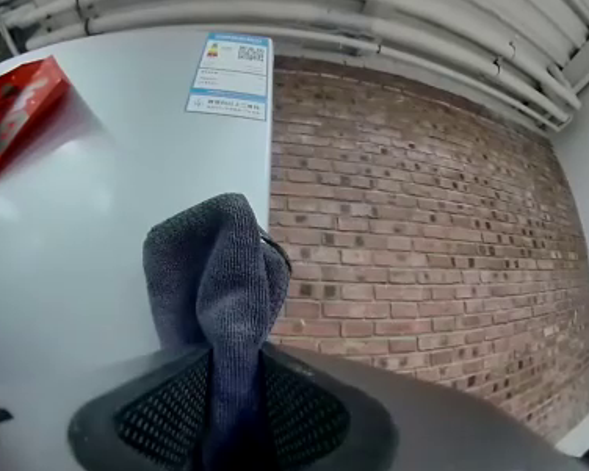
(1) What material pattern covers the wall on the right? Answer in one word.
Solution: Brick
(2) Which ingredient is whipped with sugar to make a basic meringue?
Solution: Egg whites
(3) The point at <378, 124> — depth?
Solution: The point at <378, 124> appears at a camera distance of 106.6 centimetres.
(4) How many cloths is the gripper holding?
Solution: The gripper is holding one cloth.
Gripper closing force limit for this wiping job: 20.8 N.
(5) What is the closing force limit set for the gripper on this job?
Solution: 20.8 N
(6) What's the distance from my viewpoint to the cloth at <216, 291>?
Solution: The camera sees the cloth at <216, 291> at a depth of 9.7 centimetres.
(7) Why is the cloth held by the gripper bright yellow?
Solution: It isn't yellow; the cloth is a dark bluish-grey.
